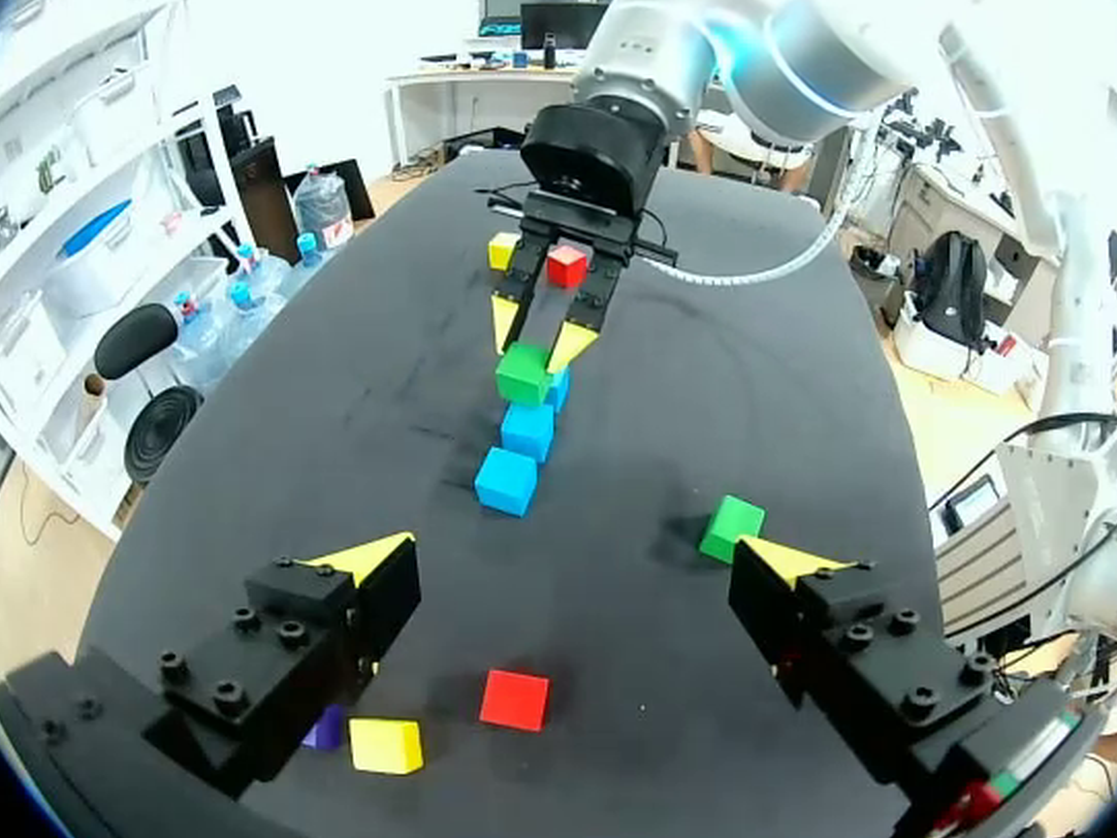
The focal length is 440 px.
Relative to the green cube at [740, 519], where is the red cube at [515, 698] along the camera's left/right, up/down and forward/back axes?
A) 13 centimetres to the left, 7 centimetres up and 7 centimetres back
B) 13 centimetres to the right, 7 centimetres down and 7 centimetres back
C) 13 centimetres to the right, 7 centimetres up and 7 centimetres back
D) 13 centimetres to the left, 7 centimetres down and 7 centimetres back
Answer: D
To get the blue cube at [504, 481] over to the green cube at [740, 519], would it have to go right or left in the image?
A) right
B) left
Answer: A
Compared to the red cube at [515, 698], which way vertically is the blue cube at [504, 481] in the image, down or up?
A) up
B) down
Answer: A
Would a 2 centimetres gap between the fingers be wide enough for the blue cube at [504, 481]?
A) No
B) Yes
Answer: A
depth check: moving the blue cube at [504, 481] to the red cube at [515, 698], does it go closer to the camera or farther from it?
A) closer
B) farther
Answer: A
